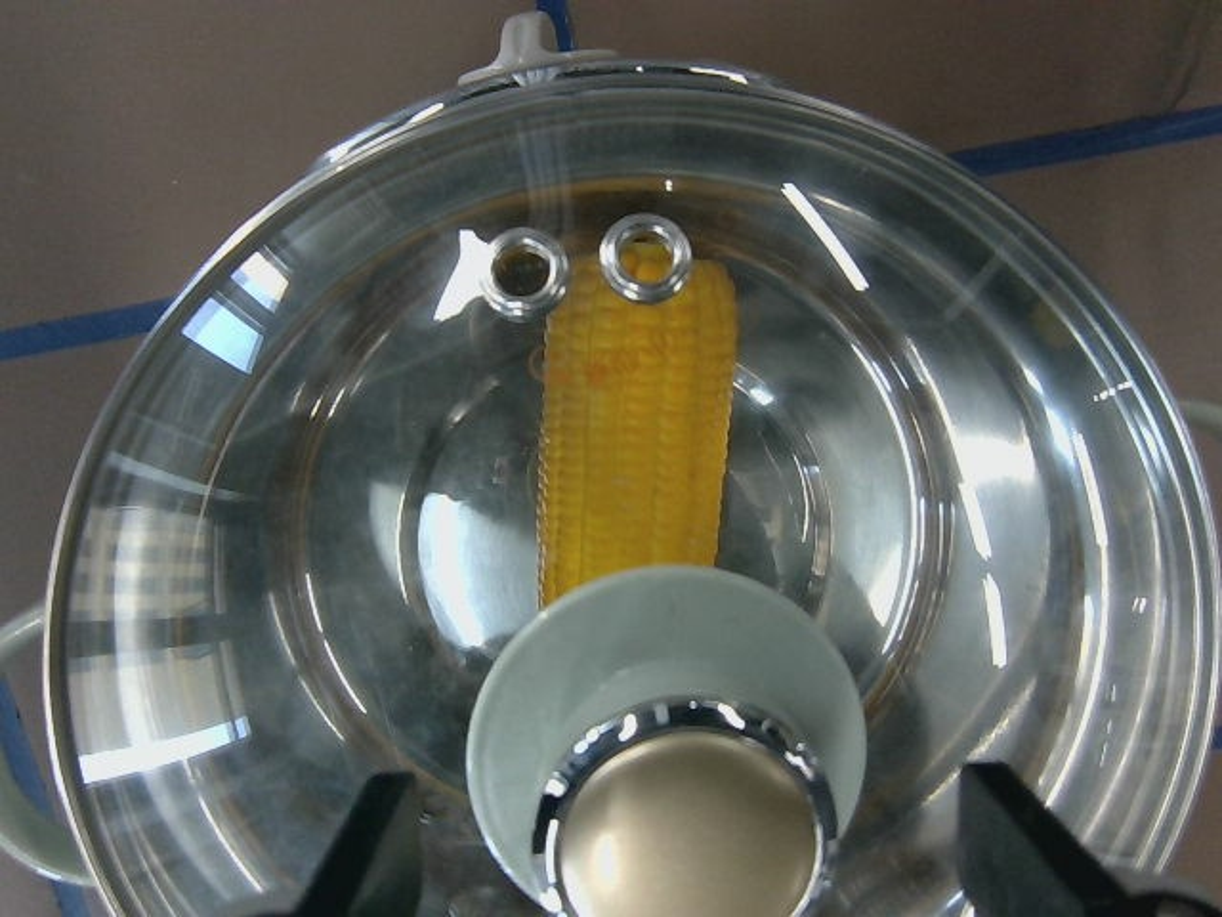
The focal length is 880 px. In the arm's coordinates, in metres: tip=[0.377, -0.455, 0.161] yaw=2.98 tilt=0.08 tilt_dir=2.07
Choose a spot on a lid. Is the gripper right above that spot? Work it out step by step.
Lid: at (298, 568)
Spot straight below the gripper: (682, 784)
Offset right in the image ≈ -0.091 m
Offset up in the image ≈ 0.021 m
Image right, in the arm's axes = (cos(yaw), sin(yaw)) = (cos(2.98), sin(2.98)) = (-0.987, 0.161)
Image up, in the arm's axes = (-sin(yaw), cos(yaw)) = (-0.161, -0.987)
Move = offset right × image right + offset up × image up = -0.091 × (-0.987, 0.161) + 0.021 × (-0.161, -0.987) = (0.086, -0.035) m
New position = tip + move = (0.377, -0.455) + (0.086, -0.035) = (0.463, -0.490) m
Distance to move = √(0.086² + (-0.035)²) = 0.093 m
Lined up (within 0.02 m)? 0.093 ≥ 0.02, so no
